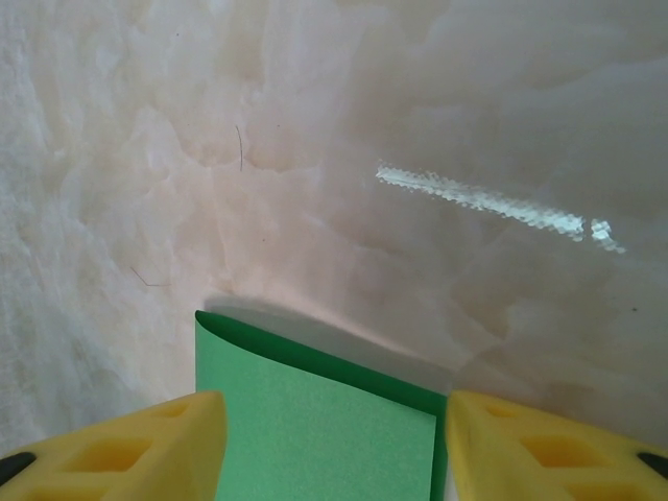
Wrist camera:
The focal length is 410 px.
Okay, pixel [578, 159] versus the paper at [314, 428]: which one's closer to the camera?
Pixel [578, 159] is the nearer one.
Camera distance of pixel [36, 231]?
Looks like 0.238 m.
Is pixel [101, 387] more in the foreground than pixel [293, 214]? Answer yes or no.
no
